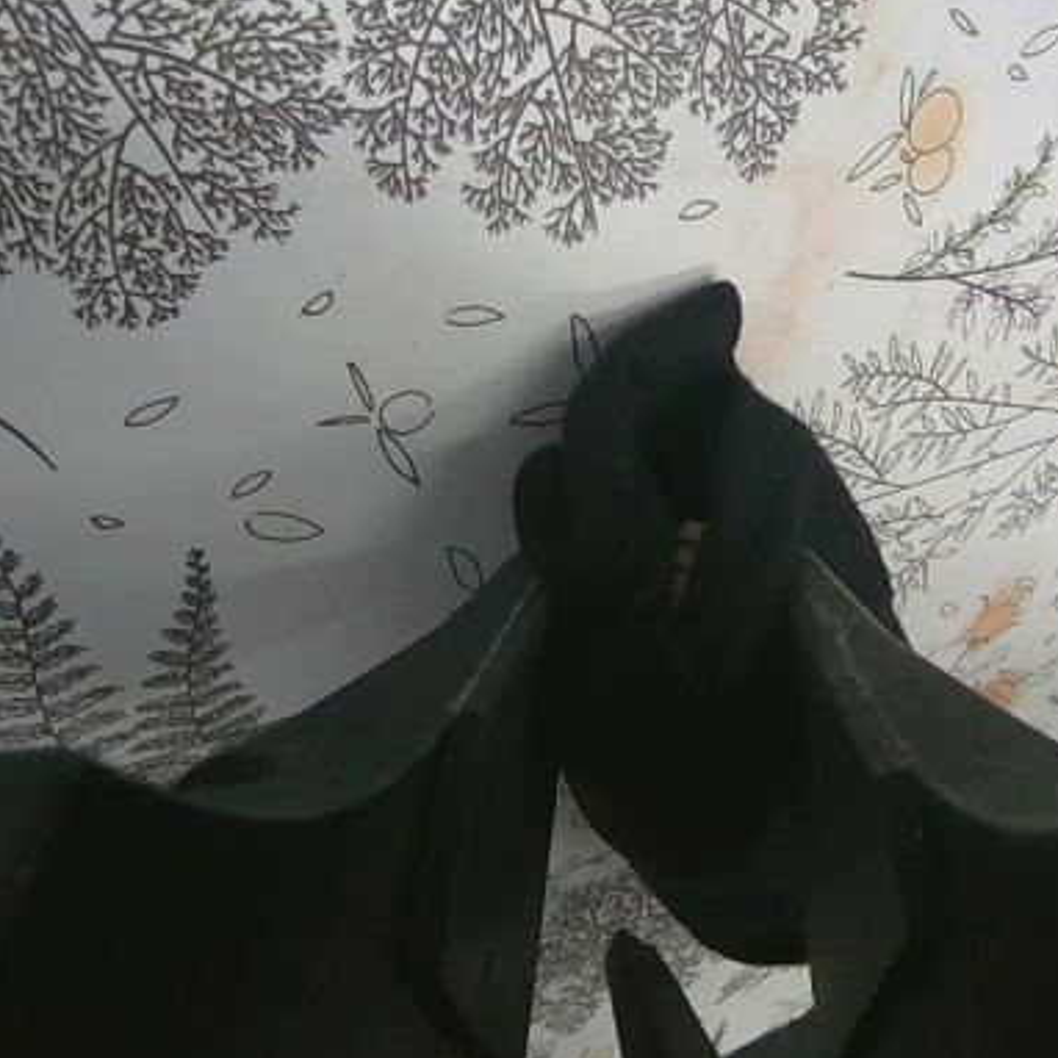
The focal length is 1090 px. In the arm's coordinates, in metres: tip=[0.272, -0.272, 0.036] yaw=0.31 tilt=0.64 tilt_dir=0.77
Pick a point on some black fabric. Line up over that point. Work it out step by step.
Black fabric: at (674, 441)
Where the gripper would land: (669, 570)
Error right in the image ≈ 0.004 m
Error up in the image ≈ 0.016 m
Image right, in the arm's axes = (cos(yaw), sin(yaw)) = (cos(0.31), sin(0.31)) = (0.952, 0.305)
Image up, in the arm's axes = (-sin(yaw), cos(yaw)) = (-0.305, 0.952)
Move = error right · image right + error up · image up = 0.004 · (0.952, 0.305) + 0.016 · (-0.305, 0.952) = (-0.001, 0.016) m
Target = tip + move = (0.272, -0.272) + (-0.001, 0.016) = (0.271, -0.256) m
Distance to move = √((-0.001)² + 0.016²) = 0.016 m
Lined up before the move (within 0.02 m)? 0.016 < 0.02, so yes
